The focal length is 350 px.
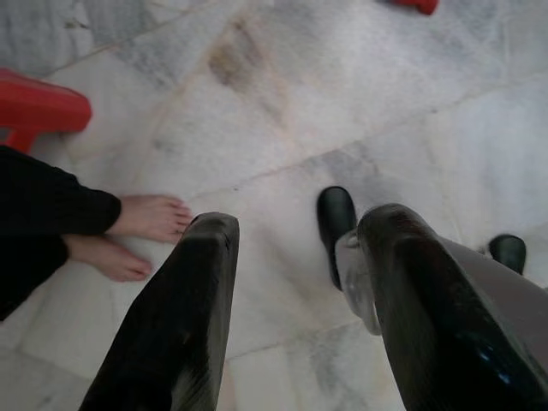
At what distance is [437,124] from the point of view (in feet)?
1.994

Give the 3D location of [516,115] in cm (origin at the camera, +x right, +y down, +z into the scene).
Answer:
(41.5, -15.4, 59.4)

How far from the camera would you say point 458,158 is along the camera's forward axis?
0.611 metres

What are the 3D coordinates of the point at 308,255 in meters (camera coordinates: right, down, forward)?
(0.061, 0.094, 0.644)

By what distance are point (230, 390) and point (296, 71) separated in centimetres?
61.2

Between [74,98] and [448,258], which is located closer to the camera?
[448,258]

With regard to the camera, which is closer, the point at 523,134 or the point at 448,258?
the point at 448,258

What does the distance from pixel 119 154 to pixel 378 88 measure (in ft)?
1.598

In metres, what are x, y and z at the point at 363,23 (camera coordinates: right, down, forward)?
(0.152, -0.314, 0.599)

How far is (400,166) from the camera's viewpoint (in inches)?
24.42

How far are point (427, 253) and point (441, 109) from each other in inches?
24.40

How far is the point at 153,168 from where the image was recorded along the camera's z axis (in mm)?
649

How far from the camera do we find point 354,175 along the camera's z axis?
2.056 ft

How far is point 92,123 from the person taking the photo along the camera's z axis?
25.62 inches

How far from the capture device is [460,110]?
0.602 metres

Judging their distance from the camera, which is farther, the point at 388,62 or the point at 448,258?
the point at 388,62

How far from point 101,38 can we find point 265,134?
0.349m

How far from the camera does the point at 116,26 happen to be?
2.068ft

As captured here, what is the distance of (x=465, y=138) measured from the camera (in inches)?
23.86

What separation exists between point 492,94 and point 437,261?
0.661 metres

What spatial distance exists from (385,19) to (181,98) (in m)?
0.386
